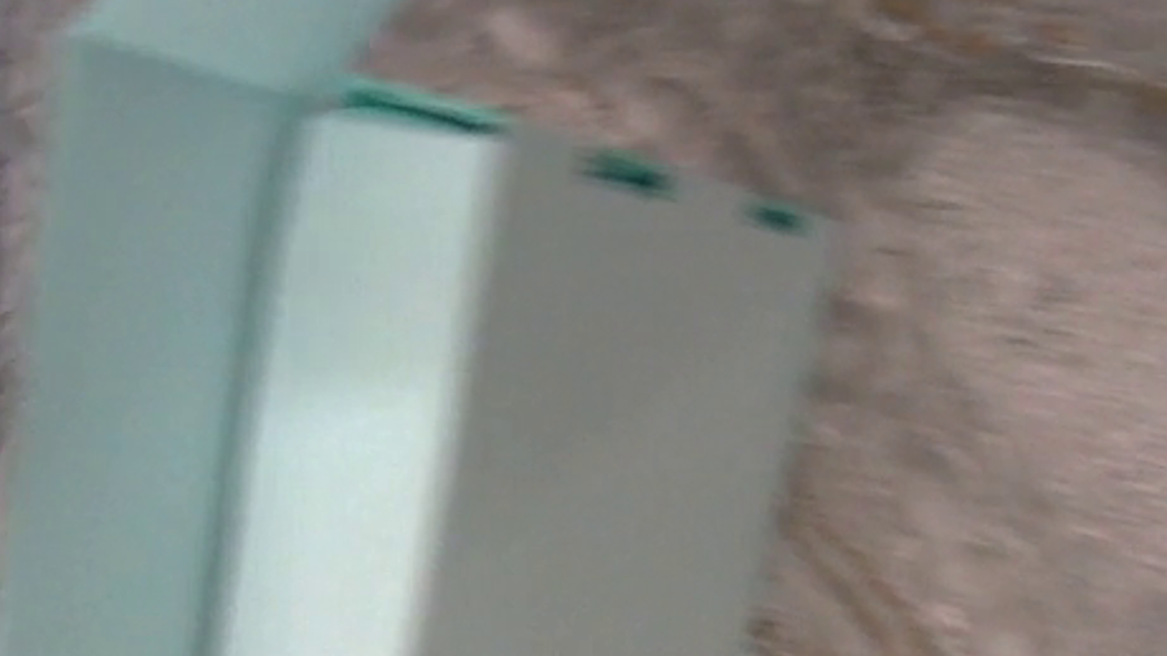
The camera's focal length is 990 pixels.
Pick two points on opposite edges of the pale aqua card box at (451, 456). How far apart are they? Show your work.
Physical size: about 14.0 cm
Edges: (25, 367), (770, 524)
Size in pixels = sqrt((770 - 25)^2 + (524 - 367)^2) = 761 px
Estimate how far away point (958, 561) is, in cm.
19.6
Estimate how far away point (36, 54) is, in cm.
52.7
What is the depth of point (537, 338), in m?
0.145
